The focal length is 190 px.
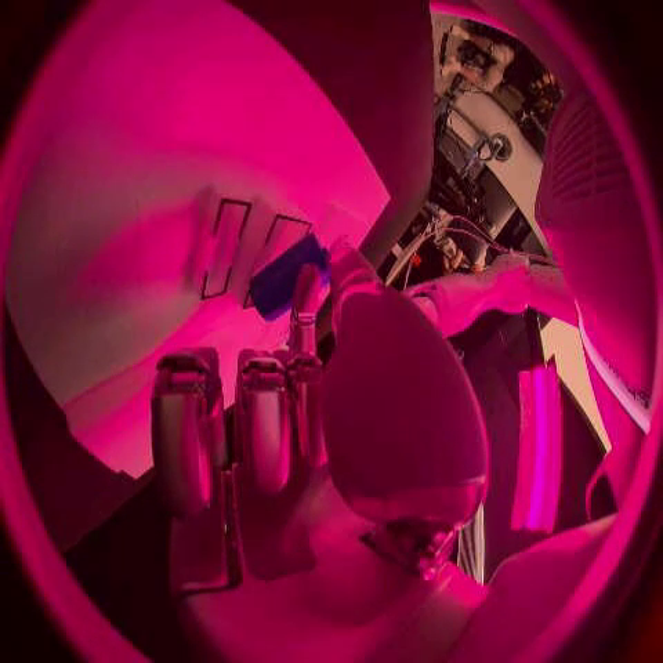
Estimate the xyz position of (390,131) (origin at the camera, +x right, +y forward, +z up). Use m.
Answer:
(0.066, 0.146, 0.166)

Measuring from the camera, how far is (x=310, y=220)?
0.159 metres

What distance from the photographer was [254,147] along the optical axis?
0.249 feet

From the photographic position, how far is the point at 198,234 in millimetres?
84

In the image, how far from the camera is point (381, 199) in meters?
0.253

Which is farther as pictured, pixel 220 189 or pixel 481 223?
pixel 481 223

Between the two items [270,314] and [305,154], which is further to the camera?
[270,314]

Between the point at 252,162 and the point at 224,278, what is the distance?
6.0 centimetres

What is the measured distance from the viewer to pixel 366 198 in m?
0.214

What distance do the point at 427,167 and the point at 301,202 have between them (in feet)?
1.181

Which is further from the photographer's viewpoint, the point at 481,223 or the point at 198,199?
the point at 481,223

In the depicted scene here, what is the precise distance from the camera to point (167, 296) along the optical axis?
90mm

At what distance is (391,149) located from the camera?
173 mm

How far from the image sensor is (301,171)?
4.44 inches

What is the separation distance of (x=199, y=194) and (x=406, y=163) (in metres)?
0.288

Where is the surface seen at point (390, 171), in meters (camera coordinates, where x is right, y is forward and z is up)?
(0.085, 0.211, 0.173)

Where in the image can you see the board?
(166, 180)
